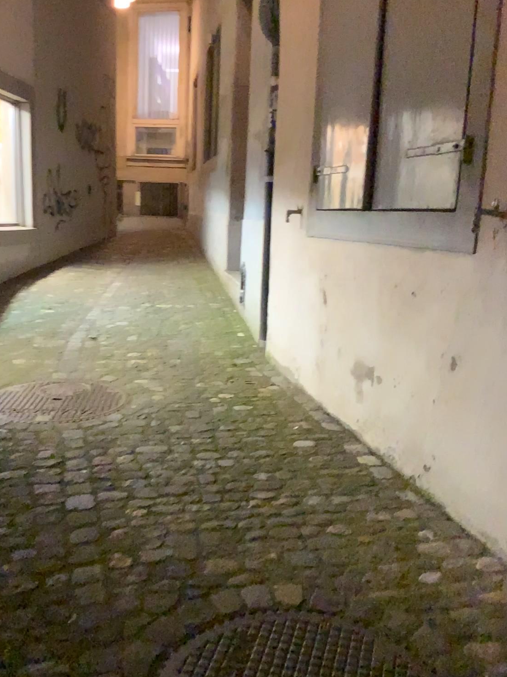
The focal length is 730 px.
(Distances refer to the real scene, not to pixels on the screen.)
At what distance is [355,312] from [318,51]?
1322mm

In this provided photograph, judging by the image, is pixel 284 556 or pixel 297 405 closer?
pixel 284 556

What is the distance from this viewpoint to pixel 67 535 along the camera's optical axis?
230cm

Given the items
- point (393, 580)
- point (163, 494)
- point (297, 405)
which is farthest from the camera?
point (297, 405)

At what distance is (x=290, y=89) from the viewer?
3.98m

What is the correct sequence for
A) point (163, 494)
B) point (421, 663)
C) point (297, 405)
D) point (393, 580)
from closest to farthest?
point (421, 663) → point (393, 580) → point (163, 494) → point (297, 405)

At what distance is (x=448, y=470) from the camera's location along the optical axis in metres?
2.54

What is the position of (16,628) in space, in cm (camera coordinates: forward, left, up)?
(185, 61, -75)

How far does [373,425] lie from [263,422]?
53 centimetres

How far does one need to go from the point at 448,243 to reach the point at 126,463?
146 cm

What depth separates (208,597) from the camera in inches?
79.0

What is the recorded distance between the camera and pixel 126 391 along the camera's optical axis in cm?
370

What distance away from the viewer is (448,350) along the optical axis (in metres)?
2.51

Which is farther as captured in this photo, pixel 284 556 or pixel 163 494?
pixel 163 494

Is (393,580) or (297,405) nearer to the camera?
(393,580)

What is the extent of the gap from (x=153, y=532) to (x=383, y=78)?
194 centimetres

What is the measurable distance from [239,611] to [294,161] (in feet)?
8.71

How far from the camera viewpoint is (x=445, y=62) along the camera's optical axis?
2.49 meters

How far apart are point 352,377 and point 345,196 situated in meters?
0.81

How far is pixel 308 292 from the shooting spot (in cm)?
380

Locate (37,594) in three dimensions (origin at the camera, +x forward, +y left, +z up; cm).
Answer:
(199, 60, -71)

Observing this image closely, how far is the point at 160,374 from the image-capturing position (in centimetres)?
401

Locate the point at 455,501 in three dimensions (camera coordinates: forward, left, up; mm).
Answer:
(2520, -700, -564)
